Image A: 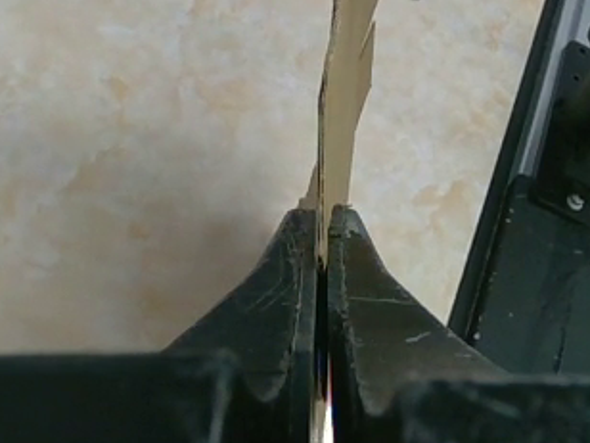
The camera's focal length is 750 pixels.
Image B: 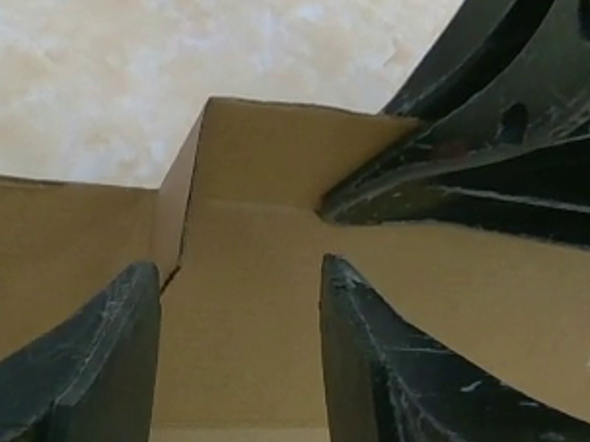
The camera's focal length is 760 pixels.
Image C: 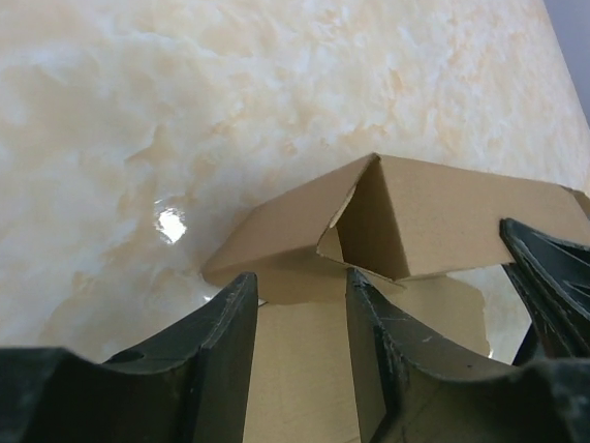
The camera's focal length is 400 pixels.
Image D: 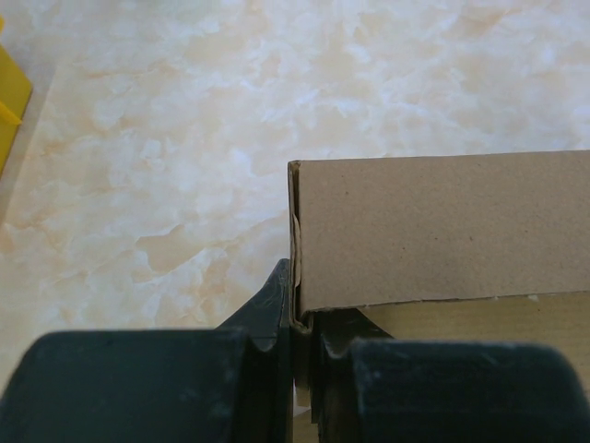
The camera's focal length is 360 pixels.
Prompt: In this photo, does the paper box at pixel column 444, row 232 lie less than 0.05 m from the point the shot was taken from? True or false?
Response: False.

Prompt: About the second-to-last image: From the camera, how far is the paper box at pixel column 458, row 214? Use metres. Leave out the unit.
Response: 0.179

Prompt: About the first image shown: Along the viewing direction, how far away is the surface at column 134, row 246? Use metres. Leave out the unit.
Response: 0.471

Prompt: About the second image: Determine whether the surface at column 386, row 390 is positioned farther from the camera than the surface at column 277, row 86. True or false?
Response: False.

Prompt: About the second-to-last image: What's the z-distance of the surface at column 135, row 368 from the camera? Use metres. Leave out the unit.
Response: 0.063

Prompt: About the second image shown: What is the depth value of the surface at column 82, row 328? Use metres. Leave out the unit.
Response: 0.104

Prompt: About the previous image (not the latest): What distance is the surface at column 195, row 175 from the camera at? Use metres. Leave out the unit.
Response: 0.208

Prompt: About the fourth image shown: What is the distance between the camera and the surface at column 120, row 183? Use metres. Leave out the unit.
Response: 0.245

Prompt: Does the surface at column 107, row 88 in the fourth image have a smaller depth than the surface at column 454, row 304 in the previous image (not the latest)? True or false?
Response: True.

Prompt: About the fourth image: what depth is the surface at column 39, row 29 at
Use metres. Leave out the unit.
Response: 0.311

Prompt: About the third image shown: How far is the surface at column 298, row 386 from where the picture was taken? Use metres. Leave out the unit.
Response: 0.225

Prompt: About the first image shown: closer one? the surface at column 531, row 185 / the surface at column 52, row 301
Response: surface at column 52, row 301

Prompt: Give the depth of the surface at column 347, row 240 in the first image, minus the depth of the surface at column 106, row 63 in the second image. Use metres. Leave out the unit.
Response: -0.233

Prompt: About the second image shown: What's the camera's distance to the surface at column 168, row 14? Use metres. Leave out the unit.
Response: 0.389

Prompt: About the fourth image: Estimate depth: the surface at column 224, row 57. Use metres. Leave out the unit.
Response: 0.292

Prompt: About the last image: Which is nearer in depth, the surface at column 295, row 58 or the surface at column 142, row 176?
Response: surface at column 142, row 176

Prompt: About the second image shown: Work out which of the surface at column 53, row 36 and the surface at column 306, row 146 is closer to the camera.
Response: surface at column 306, row 146

